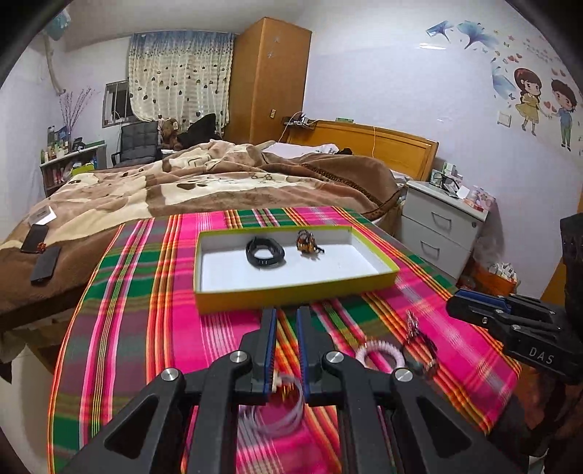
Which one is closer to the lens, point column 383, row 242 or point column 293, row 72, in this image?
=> point column 383, row 242
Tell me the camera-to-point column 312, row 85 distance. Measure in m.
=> 1.77
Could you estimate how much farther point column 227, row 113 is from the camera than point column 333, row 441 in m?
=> 2.07
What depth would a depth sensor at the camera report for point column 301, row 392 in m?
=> 0.16
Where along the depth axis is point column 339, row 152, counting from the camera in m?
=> 1.41
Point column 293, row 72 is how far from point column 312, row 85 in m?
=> 0.25
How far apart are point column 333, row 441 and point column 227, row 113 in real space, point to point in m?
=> 2.87
